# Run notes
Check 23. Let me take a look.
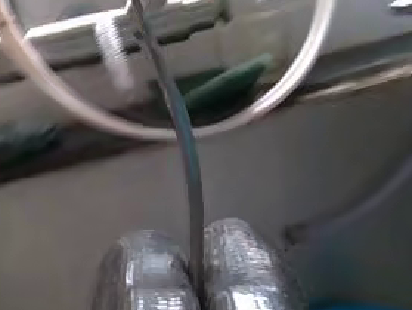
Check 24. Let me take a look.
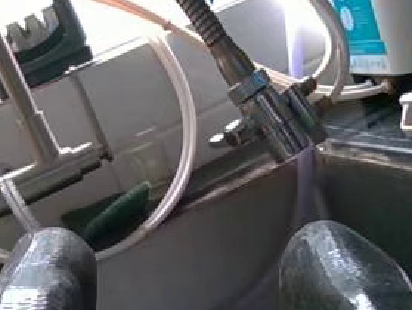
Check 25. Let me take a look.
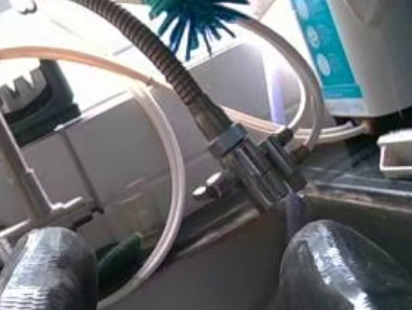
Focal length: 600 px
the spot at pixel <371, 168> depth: 451 mm
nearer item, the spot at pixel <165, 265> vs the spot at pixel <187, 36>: the spot at pixel <187, 36>
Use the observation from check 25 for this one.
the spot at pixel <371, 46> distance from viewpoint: 447 mm
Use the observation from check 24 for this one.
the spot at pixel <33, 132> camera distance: 459 mm
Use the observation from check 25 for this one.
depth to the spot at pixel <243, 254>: 508 mm
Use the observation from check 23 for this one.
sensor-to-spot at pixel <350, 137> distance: 435 mm
